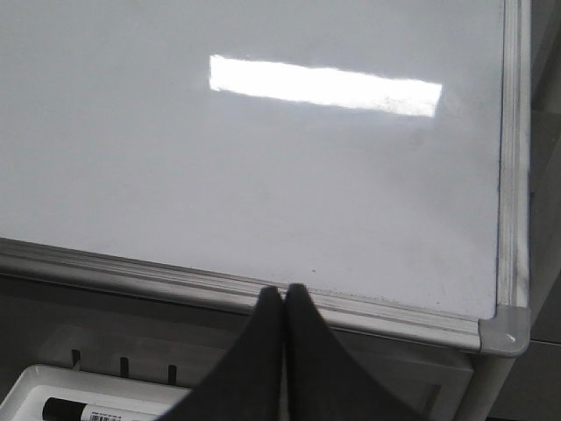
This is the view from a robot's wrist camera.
You point straight at the corner cap seen at (x=504, y=333) after moving 13.5 cm right and 9.7 cm down.
From the end effector fingertips to the whiteboard seen at (x=176, y=175) it is 19.1 cm.
Depth-wise, along the approach, the corner cap seen at (x=504, y=333) lies in front of the fingers by 11.8 cm.
